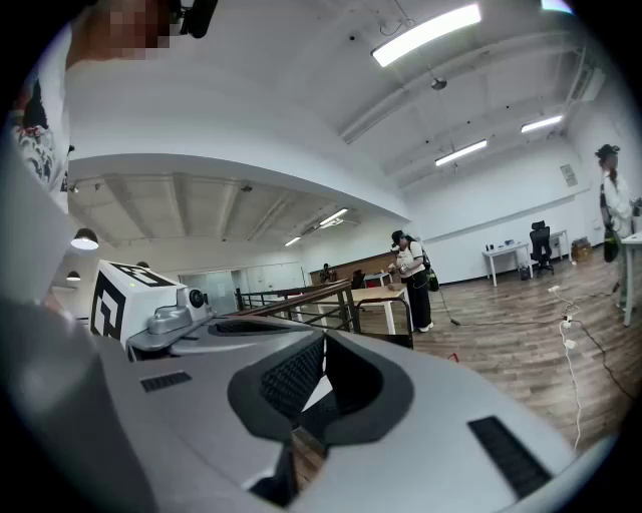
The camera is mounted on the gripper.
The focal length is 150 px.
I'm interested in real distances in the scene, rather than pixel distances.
(1) From the point at x=189, y=246, how far is the point at x=348, y=250?
Solution: My estimate is 21.6 feet.
(2) Depth of the point at x=348, y=250 from the viewer?
Solution: Looks like 21.0 feet.
(3) Okay, how far behind the point at x=344, y=135 does the point at x=189, y=246 sit?
Solution: 8.3 feet farther.
(4) So how far away from us is the point at x=358, y=239 in this picture?
Solution: It's roughly 19.7 feet from the lens.
(5) which one closer to camera, the point at x=428, y=167 or the point at x=375, y=145?
Solution: The point at x=375, y=145 is nearer the lens.
